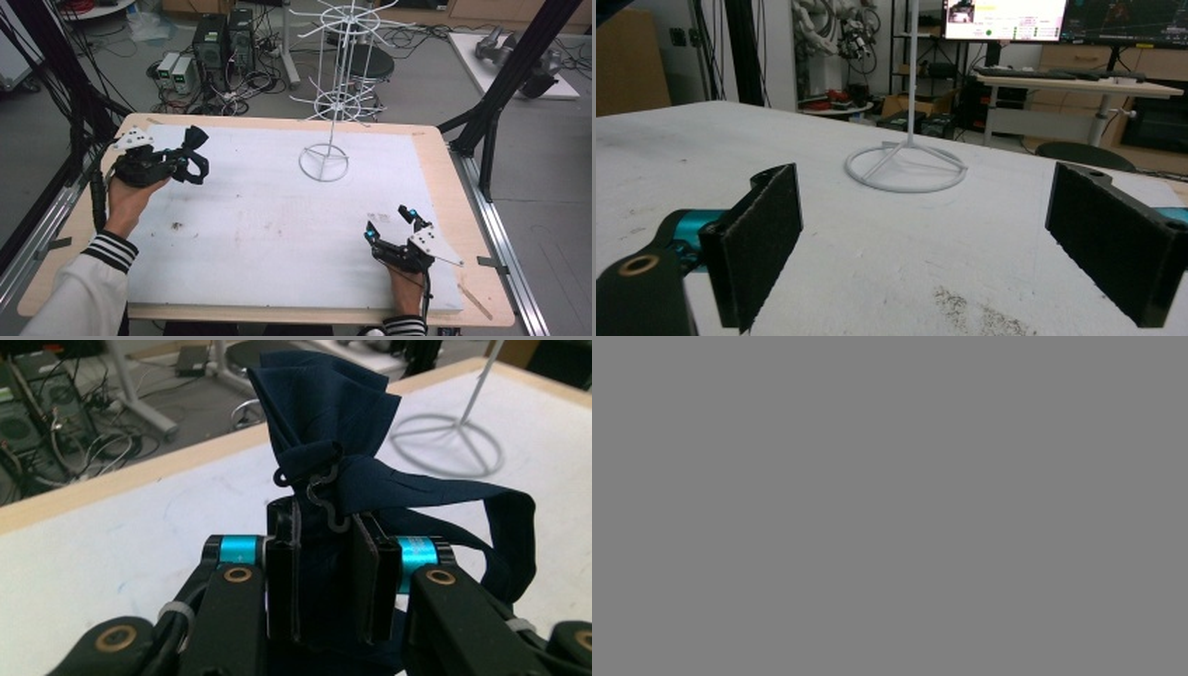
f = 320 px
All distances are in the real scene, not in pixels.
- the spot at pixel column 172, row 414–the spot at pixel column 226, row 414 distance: 28.4 centimetres
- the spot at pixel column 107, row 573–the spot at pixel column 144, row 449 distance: 135.4 centimetres
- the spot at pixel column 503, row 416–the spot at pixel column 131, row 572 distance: 51.9 centimetres
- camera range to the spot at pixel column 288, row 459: 8.8 centimetres
